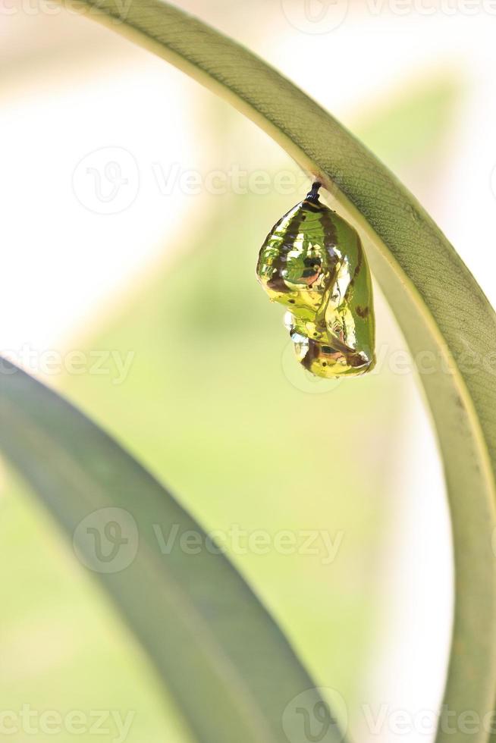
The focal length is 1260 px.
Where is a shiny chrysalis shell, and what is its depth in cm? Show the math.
Position in the image: (321, 288)
Edges: (297, 205), (346, 373)
Apparent size = √((346 - 297)² + (373 - 205)²) = 175 px
Physical size ≈ 1.8 cm
Distance = focal length × physical size / apparent size = 1260 × 1.8 / 175 = 13.0 cm
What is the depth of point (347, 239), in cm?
12.9
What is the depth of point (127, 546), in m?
0.15
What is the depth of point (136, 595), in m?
0.15
